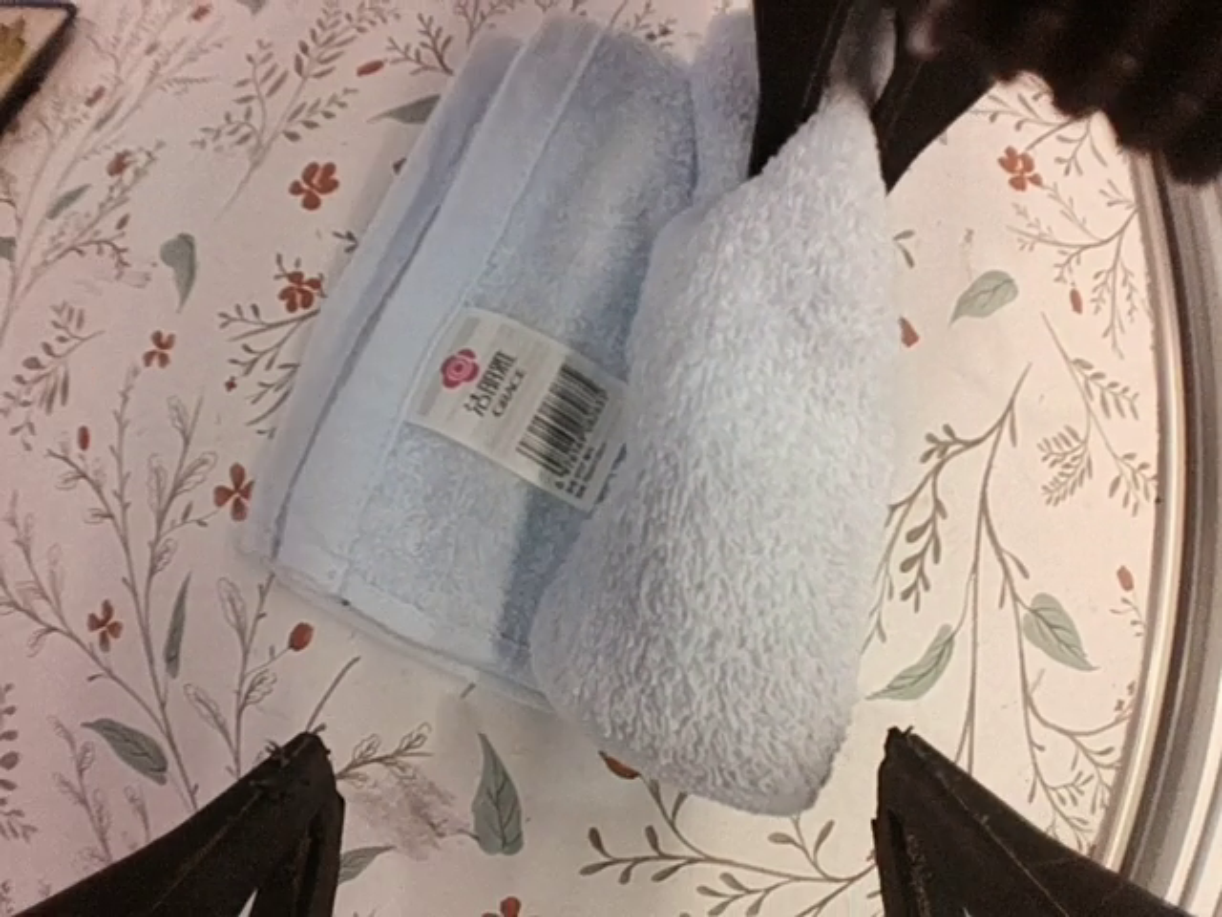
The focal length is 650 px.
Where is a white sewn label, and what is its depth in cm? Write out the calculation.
Position in the image: (503, 390)
Edges: (496, 461), (557, 342)
Size in pixels = √((557 − 496)² + (461 − 342)²) = 134 px
Physical size ≈ 3.2 cm
Depth = focal length × physical size / size in pixels = 650 × 3.2 / 134 = 15.5 cm
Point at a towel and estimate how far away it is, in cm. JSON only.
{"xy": [697, 635], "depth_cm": 9.1}
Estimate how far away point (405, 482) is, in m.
0.150
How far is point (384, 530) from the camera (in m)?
0.149
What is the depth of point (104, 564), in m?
0.149
